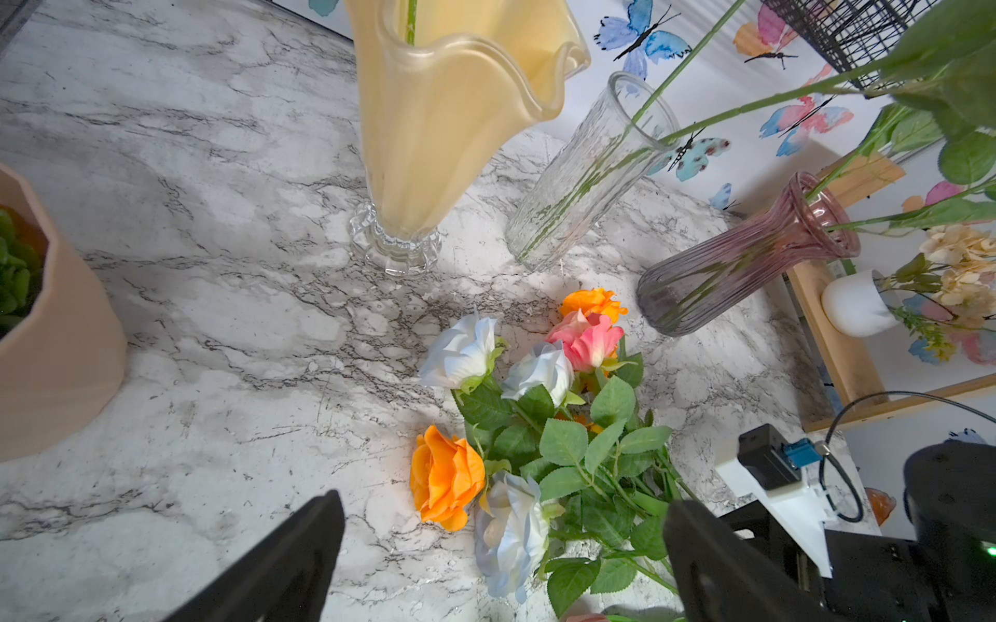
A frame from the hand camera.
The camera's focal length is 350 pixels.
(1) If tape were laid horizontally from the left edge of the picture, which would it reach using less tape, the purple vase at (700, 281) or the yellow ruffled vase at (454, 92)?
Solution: The yellow ruffled vase.
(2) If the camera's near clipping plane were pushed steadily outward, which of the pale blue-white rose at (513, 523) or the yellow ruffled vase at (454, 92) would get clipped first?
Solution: The yellow ruffled vase.
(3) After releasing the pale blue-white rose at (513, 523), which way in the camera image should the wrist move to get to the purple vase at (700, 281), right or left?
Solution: Right.
